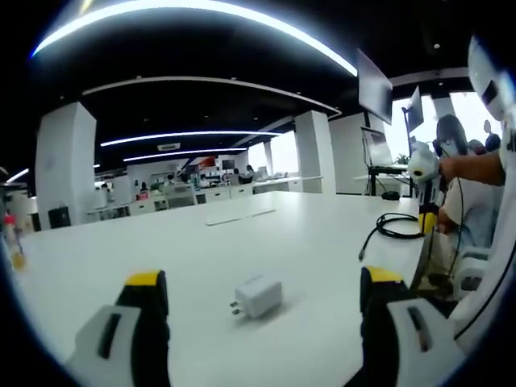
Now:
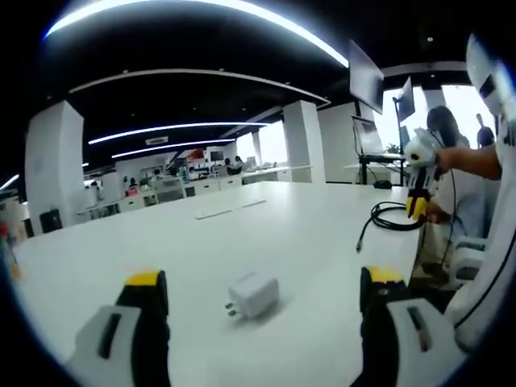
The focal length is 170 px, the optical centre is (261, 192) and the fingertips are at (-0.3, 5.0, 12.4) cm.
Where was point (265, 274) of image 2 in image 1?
[270, 277]
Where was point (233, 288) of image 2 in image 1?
[239, 288]
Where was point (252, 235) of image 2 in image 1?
[261, 242]
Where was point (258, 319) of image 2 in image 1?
[261, 319]
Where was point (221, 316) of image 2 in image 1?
[225, 315]
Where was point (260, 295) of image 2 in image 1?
[265, 296]
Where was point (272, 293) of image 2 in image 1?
[276, 296]
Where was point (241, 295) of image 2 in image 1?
[246, 295]
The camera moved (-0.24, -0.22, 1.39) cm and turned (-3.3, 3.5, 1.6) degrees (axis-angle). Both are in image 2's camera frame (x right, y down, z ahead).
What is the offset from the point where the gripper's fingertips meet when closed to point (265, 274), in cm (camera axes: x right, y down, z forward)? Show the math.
Same point in image 1: (270, 277)
Lens distortion: too large to triangulate
Depth ≈ 17.3 cm
Right of the camera ≈ 0.4 cm
Down from the camera ≈ 9.0 cm
Offset = (right, down, depth) - fingertips = (0.4, 9.0, 17.3) - (-0.3, 5.0, 12.4) = (0.7, 4.0, 4.9) cm
Between the fingers? no
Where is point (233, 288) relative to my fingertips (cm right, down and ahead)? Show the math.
Same point in image 1: (239, 288)
Lens distortion: too large to triangulate
Depth ≈ 15.3 cm
Right of the camera ≈ -2.9 cm
Down from the camera ≈ 9.8 cm
Offset = (right, down, depth) - fingertips = (-2.9, 9.8, 15.3) - (-0.3, 5.0, 12.4) = (-2.6, 4.8, 2.9) cm
Between the fingers? no
